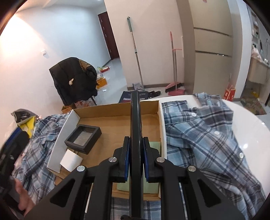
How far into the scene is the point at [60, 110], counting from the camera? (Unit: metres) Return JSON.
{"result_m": 1.604}

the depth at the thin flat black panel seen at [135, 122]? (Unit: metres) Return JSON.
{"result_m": 0.109}

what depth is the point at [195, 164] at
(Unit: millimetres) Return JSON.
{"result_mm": 137}

